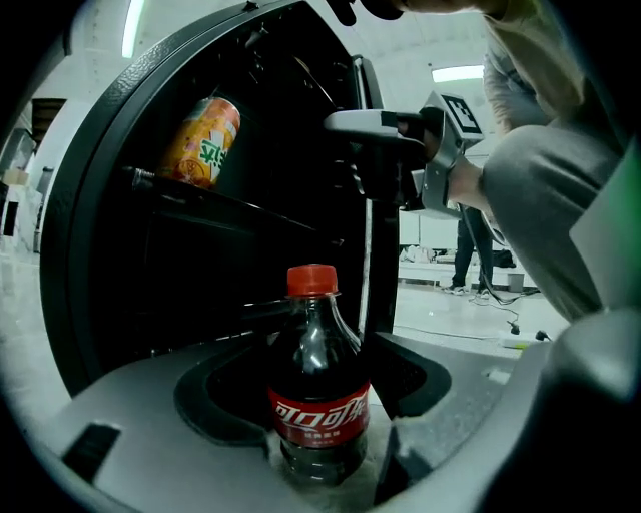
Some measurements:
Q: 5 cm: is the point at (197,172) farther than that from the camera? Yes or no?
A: Yes
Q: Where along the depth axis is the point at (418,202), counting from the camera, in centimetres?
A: Roughly 14.6 cm from the viewpoint.
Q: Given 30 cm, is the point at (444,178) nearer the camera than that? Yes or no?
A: Yes
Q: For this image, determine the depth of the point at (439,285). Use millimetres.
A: About 2129 mm from the camera.
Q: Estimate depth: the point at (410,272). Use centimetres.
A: I'd say 250.3 cm.
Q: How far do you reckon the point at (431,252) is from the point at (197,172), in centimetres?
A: approx 308.8 cm
